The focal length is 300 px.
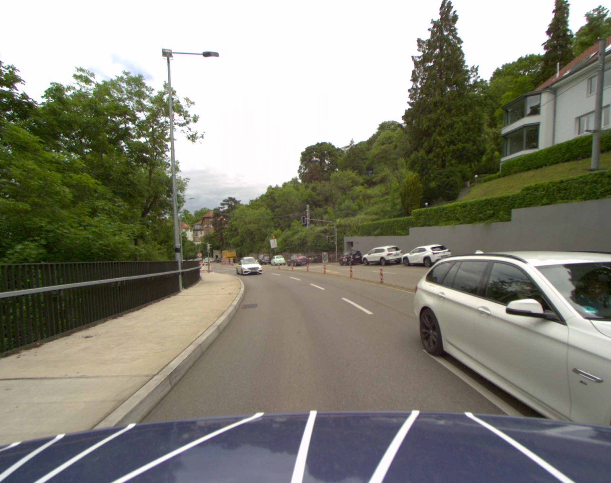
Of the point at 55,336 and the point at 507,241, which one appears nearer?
the point at 55,336

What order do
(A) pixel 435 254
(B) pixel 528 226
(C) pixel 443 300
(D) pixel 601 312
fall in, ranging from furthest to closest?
(A) pixel 435 254 → (B) pixel 528 226 → (C) pixel 443 300 → (D) pixel 601 312

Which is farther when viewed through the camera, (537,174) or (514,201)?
(537,174)

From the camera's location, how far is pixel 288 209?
257ft

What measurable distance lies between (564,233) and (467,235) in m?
6.82

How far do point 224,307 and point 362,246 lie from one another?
27.6 meters

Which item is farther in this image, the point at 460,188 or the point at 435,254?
the point at 460,188

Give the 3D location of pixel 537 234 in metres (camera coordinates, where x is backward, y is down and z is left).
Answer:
(-15.79, -0.34, -12.40)

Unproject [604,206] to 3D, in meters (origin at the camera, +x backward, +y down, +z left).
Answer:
(-12.71, -1.49, -12.88)

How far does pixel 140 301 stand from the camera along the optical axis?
8.82 m

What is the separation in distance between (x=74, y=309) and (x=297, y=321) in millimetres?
4632

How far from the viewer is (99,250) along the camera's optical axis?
27.0ft

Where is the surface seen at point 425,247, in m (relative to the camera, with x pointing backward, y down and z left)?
(-21.88, 0.47, -8.85)

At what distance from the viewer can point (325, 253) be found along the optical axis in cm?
4041

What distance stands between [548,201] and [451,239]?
7205 millimetres

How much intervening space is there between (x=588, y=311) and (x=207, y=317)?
738cm

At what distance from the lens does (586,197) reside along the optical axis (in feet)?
45.8

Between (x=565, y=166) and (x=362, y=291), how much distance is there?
20.8 metres

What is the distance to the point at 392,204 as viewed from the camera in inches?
1703

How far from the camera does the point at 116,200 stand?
13.5 meters

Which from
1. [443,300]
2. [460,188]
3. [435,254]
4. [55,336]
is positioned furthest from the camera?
[460,188]

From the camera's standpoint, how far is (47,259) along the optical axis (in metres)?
9.11

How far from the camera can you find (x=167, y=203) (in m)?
18.4
